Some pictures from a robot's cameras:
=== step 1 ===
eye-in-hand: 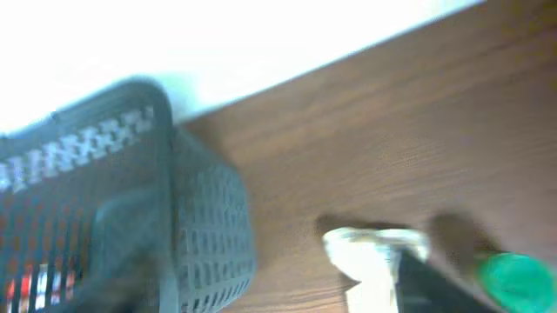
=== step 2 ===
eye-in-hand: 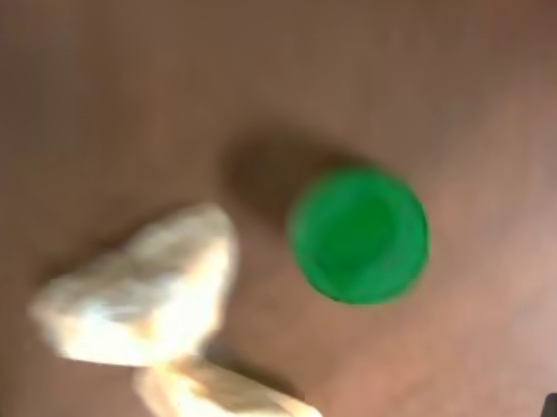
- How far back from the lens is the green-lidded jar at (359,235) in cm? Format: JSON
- {"result_cm": 24.9}
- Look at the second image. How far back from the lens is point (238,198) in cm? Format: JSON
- {"result_cm": 34.5}
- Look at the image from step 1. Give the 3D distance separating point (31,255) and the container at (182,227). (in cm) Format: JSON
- {"result_cm": 34.6}
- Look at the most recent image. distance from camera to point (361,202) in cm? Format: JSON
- {"result_cm": 24.8}
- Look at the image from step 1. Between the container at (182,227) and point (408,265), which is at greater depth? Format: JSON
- {"result": "container at (182,227)"}
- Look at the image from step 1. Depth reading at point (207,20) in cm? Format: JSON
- {"result_cm": 41.8}
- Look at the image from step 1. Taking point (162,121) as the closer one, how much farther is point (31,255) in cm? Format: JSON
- {"result_cm": 14.4}
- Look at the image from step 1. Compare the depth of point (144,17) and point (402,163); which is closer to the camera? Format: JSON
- {"result": "point (144,17)"}
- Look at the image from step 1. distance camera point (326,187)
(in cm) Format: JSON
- {"result_cm": 48.7}
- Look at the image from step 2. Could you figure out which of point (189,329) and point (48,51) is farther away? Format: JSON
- {"result": "point (48,51)"}
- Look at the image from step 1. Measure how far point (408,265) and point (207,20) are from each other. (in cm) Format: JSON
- {"result_cm": 43.4}
